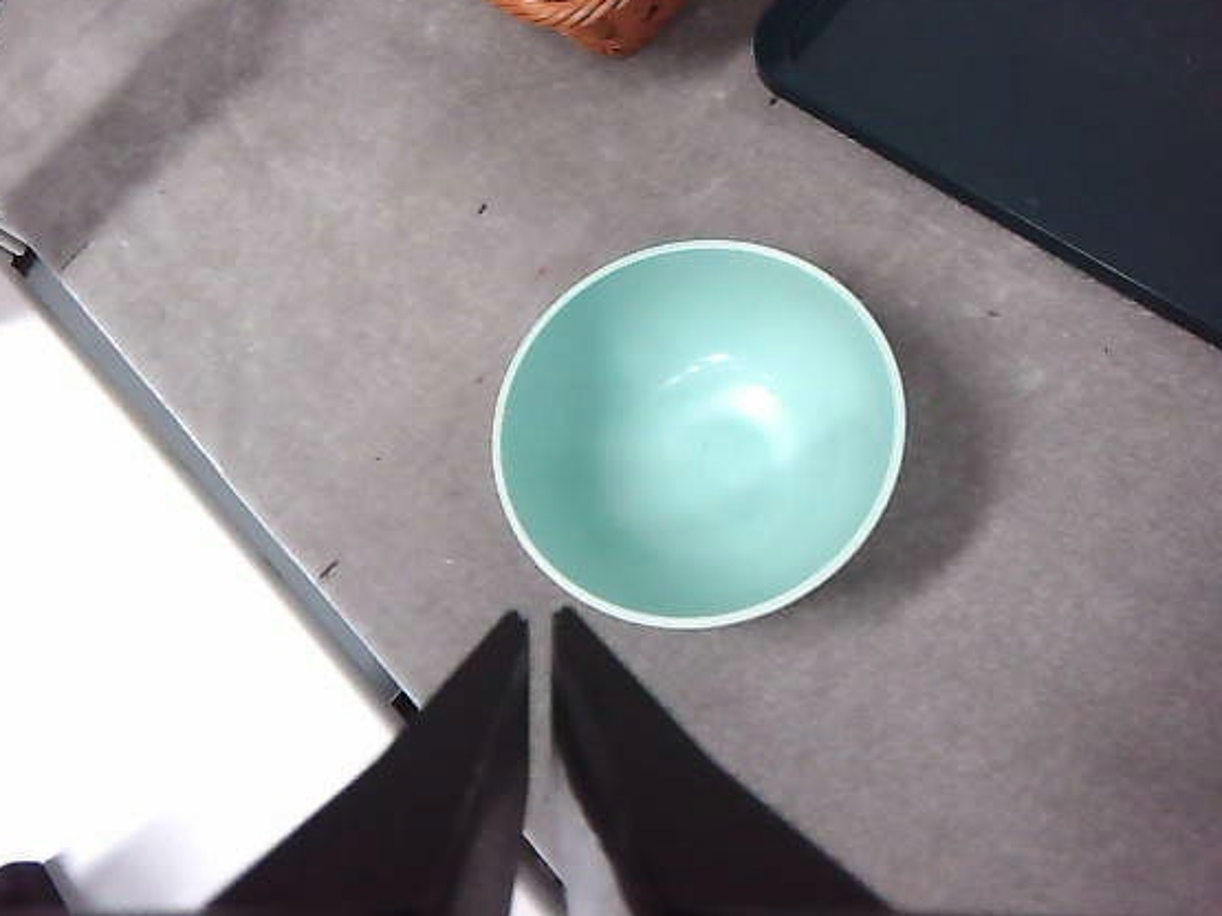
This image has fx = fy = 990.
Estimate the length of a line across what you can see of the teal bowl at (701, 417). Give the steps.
Real size ≈ 12.4 cm
Opposite edges: (494, 434), (903, 434)
Apparent size = 903 − 494 = 409 px
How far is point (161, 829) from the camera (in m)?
0.356
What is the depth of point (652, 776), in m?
0.082
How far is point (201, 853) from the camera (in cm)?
34.8
